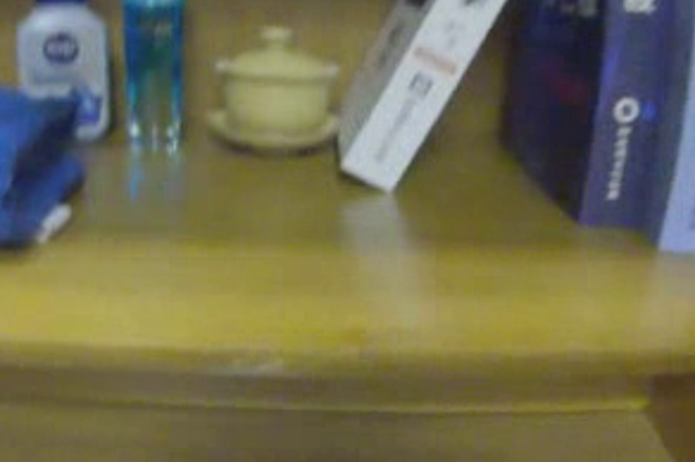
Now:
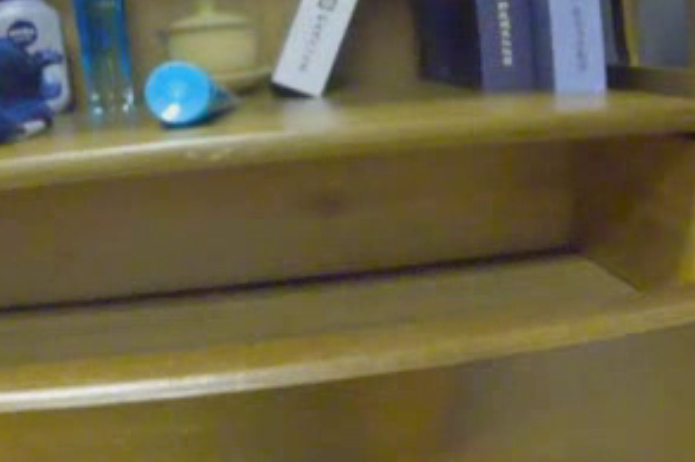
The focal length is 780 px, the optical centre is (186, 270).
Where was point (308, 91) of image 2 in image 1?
[379, 185]
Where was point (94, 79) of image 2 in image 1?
[136, 108]
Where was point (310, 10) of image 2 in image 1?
[400, 91]
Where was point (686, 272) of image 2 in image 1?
out of view
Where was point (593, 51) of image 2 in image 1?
out of view
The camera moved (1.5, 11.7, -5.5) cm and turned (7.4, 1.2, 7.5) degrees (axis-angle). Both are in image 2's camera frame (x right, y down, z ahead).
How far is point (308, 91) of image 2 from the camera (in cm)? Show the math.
Match in image 1: (379, 185)
Lens distortion: too large to triangulate
Estimated depth ≈ 48.5 cm
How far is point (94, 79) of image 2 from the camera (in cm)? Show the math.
Match in image 1: (136, 108)
Lens distortion: too large to triangulate
Estimated depth ≈ 56.8 cm
